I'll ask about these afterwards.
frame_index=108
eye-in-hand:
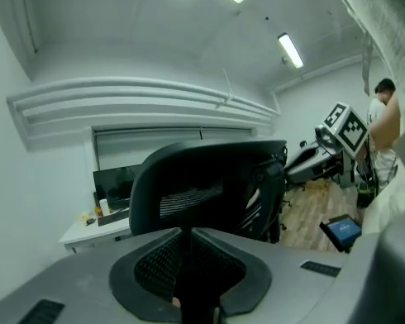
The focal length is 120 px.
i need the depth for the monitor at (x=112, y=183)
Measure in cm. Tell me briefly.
Seen from the camera, the monitor at (x=112, y=183) lies at a depth of 109 cm.
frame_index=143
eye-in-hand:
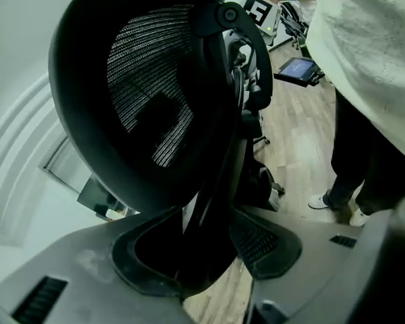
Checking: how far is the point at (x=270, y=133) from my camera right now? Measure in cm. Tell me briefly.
The z-distance from the camera to the point at (x=270, y=133) is 127 cm.
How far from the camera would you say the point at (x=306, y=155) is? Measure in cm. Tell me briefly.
The estimated depth of the point at (x=306, y=155) from the camera is 88 cm.
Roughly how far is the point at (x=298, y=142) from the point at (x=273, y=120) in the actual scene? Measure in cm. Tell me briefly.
Straight-line distance, the point at (x=298, y=142) to the point at (x=273, y=120): 48 cm.
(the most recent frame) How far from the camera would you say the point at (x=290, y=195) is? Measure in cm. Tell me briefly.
Looking through the camera, the point at (x=290, y=195) is about 86 cm away.
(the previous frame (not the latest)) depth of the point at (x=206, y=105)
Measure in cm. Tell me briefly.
The distance between the lens and the point at (x=206, y=105) is 207 cm.
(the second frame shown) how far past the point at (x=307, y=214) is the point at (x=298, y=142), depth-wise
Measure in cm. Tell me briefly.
The extra depth of the point at (x=298, y=142) over the point at (x=307, y=214) is 29 cm.
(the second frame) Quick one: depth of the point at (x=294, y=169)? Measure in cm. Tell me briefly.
Along the camera's viewing axis, the point at (x=294, y=169) is 92 cm out.
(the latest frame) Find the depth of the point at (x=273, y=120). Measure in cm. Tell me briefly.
Measured from the camera, the point at (x=273, y=120) is 132 cm away.
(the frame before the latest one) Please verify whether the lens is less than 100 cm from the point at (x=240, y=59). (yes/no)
no
